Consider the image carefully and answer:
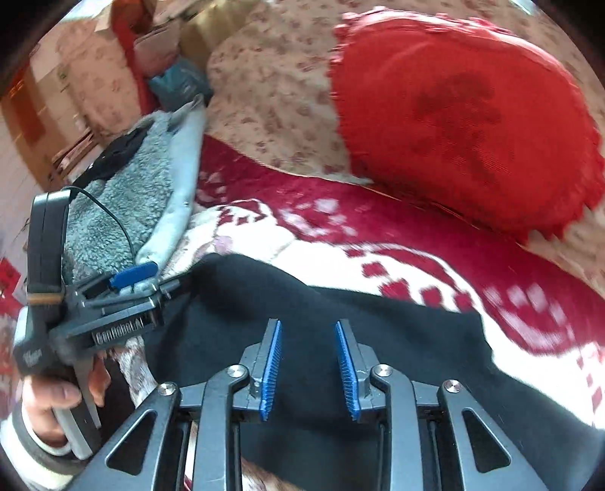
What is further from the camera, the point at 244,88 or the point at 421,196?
the point at 244,88

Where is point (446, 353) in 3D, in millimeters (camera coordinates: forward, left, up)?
(123, -92, -55)

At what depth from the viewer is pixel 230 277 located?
0.172 m

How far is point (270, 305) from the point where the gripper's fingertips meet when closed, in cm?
3.8

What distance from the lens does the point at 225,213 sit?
352 mm

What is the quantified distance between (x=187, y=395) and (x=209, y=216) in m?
0.352

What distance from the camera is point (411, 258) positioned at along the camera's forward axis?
205mm

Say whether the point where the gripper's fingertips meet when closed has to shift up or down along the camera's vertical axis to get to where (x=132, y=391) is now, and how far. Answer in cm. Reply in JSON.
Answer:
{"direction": "down", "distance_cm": 11.3}

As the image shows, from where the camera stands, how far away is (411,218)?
0.805 ft

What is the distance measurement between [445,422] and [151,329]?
162 mm

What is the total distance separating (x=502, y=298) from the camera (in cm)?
15.4

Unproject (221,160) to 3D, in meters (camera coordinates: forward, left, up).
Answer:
(0.411, 0.166, 0.214)

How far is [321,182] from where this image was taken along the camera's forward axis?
0.340 meters

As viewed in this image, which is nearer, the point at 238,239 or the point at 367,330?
the point at 367,330

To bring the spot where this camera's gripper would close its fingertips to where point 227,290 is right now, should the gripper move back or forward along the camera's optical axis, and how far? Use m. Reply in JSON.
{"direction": "forward", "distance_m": 0.042}

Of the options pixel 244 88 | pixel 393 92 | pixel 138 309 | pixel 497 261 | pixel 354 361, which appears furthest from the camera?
pixel 244 88

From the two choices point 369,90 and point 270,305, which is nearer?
point 270,305

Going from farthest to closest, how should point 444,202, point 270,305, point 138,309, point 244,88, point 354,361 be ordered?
point 244,88 > point 444,202 > point 270,305 > point 138,309 > point 354,361

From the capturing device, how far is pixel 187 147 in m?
0.382

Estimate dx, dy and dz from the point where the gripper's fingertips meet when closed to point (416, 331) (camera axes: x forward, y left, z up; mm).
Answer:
(10, -74, -6)

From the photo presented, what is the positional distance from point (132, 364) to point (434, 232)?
39.1cm

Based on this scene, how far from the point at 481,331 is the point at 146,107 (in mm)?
1086

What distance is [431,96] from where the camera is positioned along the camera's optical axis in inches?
6.86

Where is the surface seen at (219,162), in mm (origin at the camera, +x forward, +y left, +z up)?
(409, 169, 210)

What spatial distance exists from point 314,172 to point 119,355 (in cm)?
46.6

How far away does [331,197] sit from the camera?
0.294 meters

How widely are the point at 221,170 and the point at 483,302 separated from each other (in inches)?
18.05
